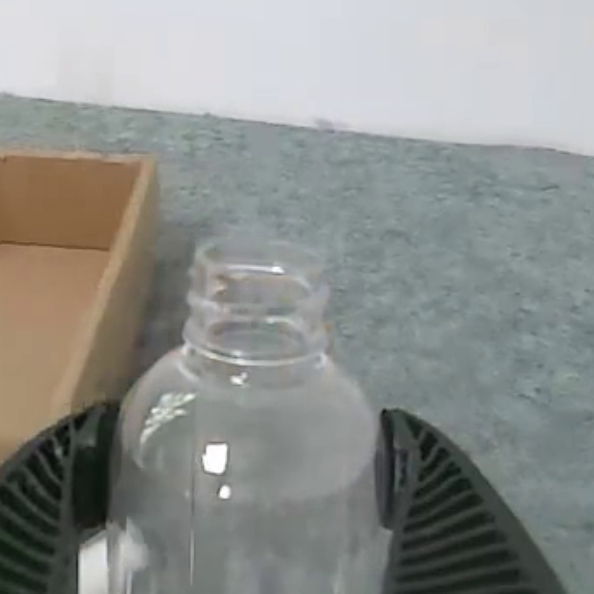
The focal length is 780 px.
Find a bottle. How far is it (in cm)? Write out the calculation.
Location: (245, 518)
Edges: (113, 460), (374, 460)
Apparent size = 374 − 113 = 261 px
True size ≈ 4.0 cm
Depth = focal length × true size / apparent size = 780 × 4.0 / 261 = 12.0 cm
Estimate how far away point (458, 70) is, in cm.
43.1
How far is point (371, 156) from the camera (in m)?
0.438
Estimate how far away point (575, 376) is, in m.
0.311
